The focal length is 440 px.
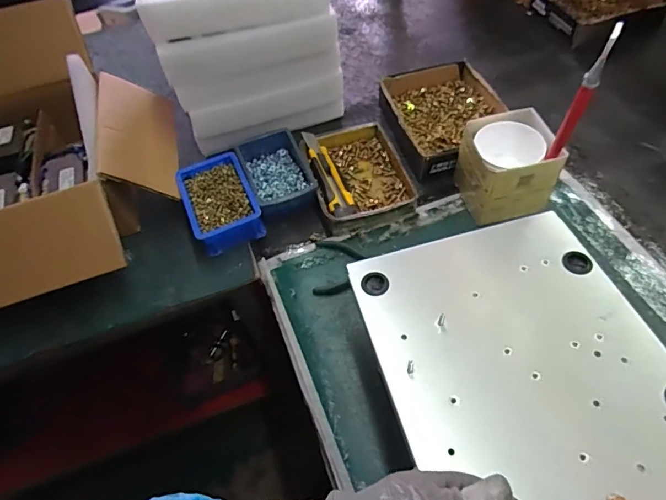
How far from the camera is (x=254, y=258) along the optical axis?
0.65 metres

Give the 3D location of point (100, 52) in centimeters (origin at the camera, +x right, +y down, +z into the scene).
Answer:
(-49.6, -41.9, 93.8)

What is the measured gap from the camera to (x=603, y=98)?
77.7 centimetres

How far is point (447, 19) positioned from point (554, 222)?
0.66m

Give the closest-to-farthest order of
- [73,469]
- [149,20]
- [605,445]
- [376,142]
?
[605,445], [149,20], [376,142], [73,469]

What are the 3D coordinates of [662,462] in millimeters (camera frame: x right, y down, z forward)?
(265, 170, 354)

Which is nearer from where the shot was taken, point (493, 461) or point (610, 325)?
point (493, 461)

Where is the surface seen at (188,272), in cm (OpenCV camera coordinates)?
(-21.0, 3.3, 64.2)

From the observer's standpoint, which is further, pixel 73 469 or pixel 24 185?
pixel 73 469

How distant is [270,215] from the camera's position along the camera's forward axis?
2.180 ft

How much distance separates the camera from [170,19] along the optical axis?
599 mm

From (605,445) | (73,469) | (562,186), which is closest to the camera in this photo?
(605,445)

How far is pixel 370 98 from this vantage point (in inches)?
32.80

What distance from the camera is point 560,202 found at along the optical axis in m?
0.65

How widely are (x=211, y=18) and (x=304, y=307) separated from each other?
0.42 meters

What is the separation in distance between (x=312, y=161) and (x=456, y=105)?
0.925 ft

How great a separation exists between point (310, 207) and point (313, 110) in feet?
0.62

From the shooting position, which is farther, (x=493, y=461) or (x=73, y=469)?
(x=73, y=469)

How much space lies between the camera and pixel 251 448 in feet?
3.91

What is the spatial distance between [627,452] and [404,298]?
0.23 meters

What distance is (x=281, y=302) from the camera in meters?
0.60

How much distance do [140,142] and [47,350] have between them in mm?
330

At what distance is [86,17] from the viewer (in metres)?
1.92
